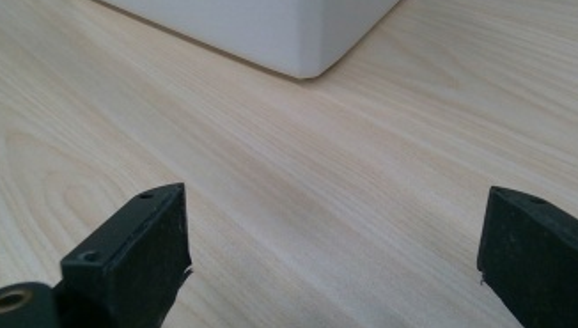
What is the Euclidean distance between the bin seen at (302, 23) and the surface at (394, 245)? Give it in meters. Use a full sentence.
The 3D distance between the bin seen at (302, 23) and the surface at (394, 245) comes to 0.102 metres.
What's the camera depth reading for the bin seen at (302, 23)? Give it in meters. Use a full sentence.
The bin seen at (302, 23) is at a depth of 0.170 metres.
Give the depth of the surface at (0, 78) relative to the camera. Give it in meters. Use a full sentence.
The surface at (0, 78) has a depth from the camera of 0.206 metres.
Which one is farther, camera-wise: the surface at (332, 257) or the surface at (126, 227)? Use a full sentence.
Of the surface at (332, 257) and the surface at (126, 227), the more remote from the camera is the surface at (332, 257).
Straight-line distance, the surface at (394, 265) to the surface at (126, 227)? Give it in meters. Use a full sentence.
The estimated distance from the surface at (126, 227) to the surface at (394, 265) is 0.094 metres.
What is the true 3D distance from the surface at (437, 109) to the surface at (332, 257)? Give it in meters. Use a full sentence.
The vector from the surface at (437, 109) to the surface at (332, 257) has a length of 0.095 metres.
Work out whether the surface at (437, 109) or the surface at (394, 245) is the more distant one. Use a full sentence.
Of the surface at (437, 109) and the surface at (394, 245), the camera is farther from the surface at (437, 109).
